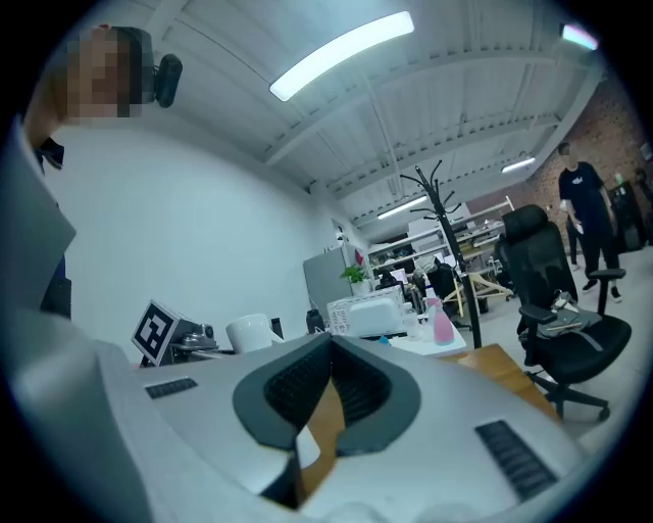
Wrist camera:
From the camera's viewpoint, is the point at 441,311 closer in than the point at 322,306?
yep
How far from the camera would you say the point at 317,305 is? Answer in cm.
156.2
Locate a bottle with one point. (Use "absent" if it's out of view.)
442,328
